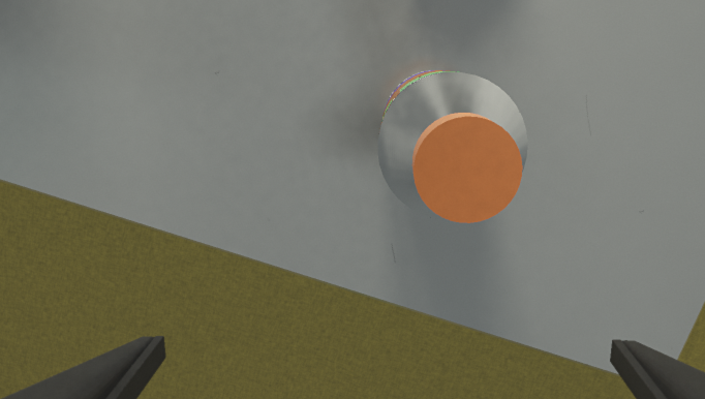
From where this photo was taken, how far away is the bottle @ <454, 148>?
0.154 m

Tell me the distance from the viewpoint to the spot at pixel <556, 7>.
0.275 m

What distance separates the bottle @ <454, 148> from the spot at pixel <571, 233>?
0.175 m

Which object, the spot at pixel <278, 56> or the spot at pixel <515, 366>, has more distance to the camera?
the spot at pixel <515, 366>

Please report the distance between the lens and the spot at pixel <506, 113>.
0.182 m

